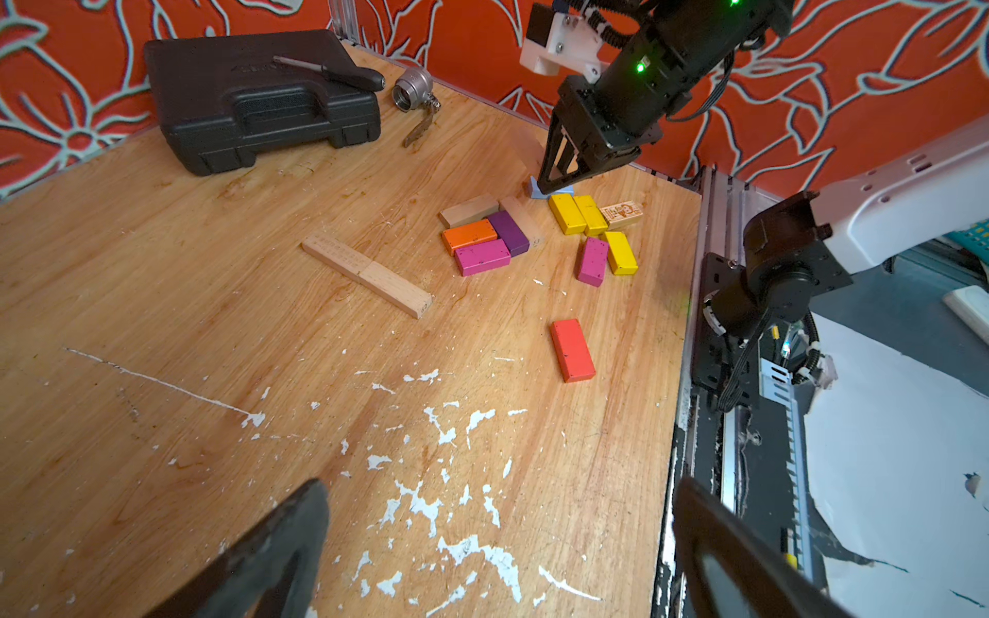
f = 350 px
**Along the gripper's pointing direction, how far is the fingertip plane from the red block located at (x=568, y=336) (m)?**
0.247m

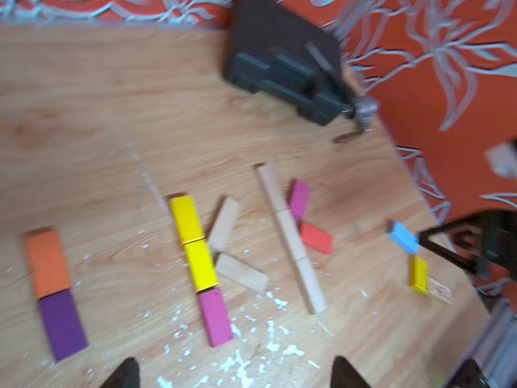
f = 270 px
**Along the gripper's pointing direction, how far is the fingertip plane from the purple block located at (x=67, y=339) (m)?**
0.123m

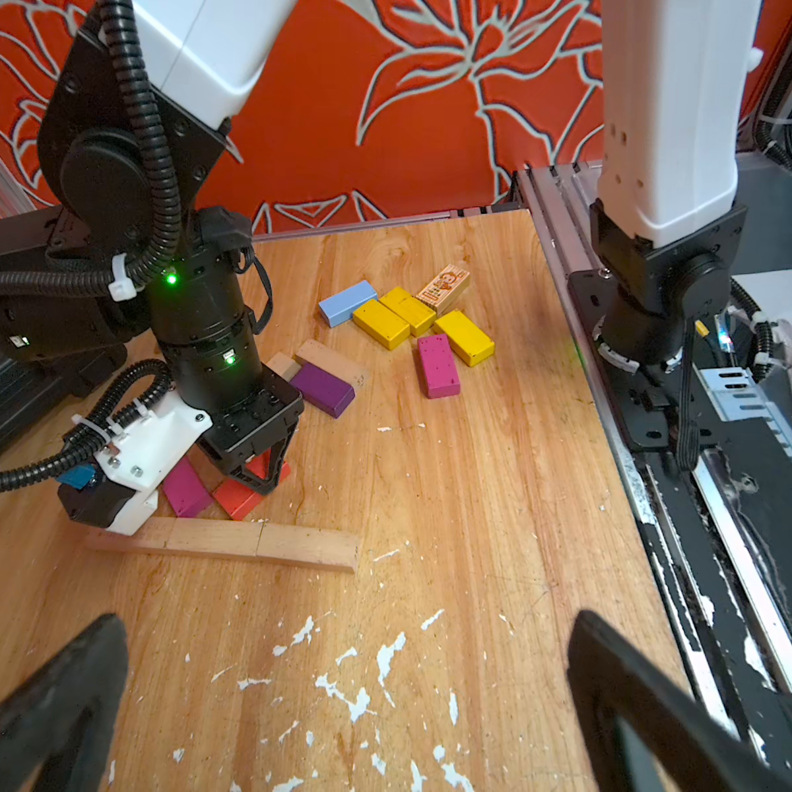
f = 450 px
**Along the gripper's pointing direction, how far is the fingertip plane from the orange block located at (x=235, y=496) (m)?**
0.225m

